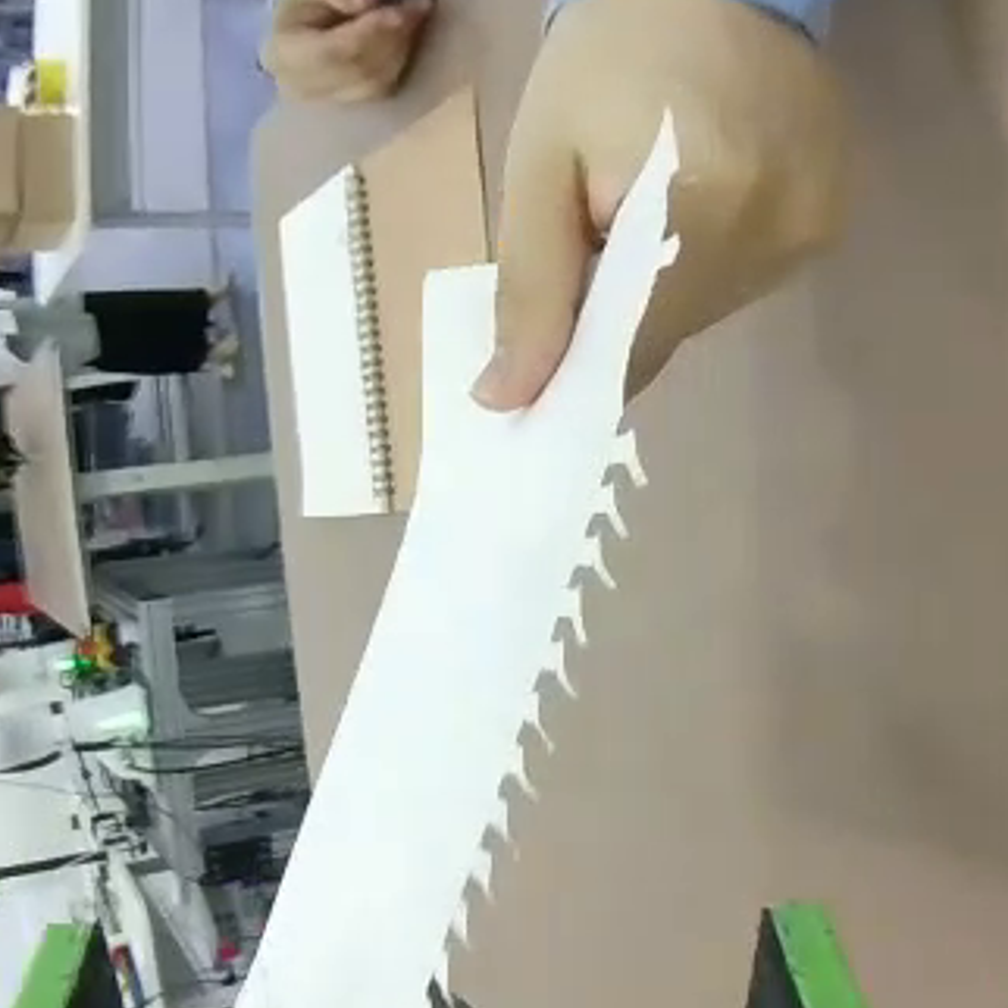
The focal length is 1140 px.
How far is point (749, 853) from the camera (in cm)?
40.6
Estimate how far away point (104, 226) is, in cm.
167.5
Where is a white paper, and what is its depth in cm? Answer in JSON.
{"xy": [317, 264], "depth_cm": 70.5}
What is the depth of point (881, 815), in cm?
34.2
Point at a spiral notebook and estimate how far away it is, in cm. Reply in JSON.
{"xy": [396, 217], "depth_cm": 59.5}
